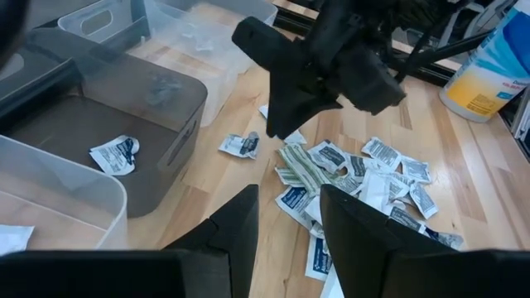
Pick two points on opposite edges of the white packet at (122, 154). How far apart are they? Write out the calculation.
Physical size ≈ 4.4 cm
Opposite edges: (99, 165), (139, 147)
Apparent size = √((139 - 99)² + (165 - 147)²) = 44 px
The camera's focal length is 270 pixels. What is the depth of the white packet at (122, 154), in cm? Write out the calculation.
Depth = focal length × physical size / apparent size = 270 × 4.4 / 44 = 27.0 cm
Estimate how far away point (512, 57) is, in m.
0.457
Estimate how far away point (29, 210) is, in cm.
23.9
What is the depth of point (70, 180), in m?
0.210
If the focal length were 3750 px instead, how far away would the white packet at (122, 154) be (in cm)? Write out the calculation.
Depth = focal length × physical size / apparent size = 3750 × 4.4 / 44 = 375.0 cm
